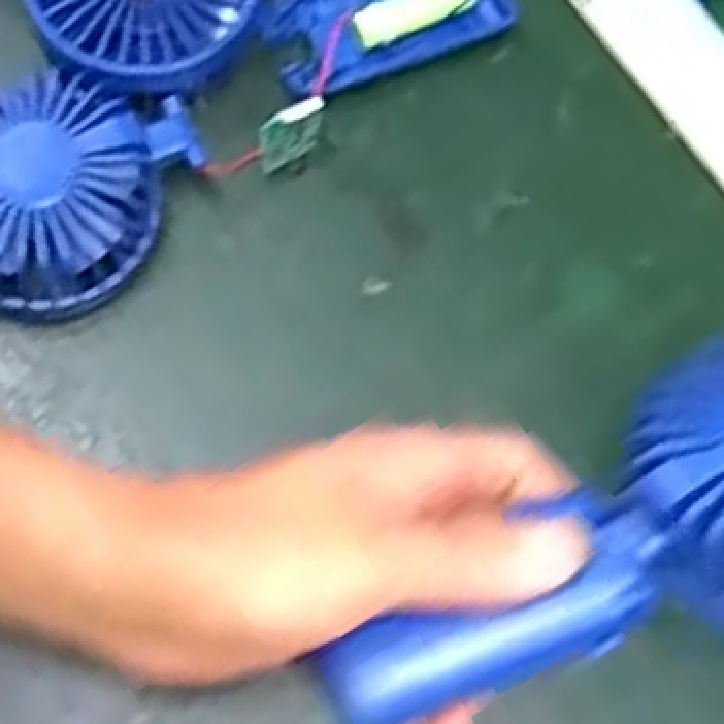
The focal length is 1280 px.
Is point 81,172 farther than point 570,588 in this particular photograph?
Yes

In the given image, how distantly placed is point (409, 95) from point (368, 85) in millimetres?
17

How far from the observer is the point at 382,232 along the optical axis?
49.3 centimetres

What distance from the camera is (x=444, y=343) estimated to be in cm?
48.6

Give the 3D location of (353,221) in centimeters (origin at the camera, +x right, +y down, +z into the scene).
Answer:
(-0.3, -5.3, 49.2)

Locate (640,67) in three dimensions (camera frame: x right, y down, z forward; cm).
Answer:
(11.0, -11.7, 53.0)

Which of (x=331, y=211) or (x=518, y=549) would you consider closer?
(x=518, y=549)

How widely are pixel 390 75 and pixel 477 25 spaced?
3.9 cm

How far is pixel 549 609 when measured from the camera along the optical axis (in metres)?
0.35

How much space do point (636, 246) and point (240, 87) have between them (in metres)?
0.17

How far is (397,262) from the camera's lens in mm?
491

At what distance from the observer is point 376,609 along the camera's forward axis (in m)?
0.34

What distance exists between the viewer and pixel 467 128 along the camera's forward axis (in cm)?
51.2

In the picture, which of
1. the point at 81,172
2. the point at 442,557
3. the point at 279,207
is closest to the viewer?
the point at 442,557

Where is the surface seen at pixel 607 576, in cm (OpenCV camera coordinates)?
(6.6, 5.8, 34.9)

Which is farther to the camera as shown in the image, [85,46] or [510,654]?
[85,46]

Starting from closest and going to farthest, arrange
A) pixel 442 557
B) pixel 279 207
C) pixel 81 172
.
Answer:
pixel 442 557, pixel 81 172, pixel 279 207

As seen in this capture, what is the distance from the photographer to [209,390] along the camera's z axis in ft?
1.54

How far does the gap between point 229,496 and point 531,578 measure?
0.272ft

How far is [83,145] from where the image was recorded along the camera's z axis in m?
0.45

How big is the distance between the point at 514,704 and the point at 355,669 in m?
0.11

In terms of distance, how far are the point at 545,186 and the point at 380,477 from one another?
203 mm

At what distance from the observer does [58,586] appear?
1.110 ft
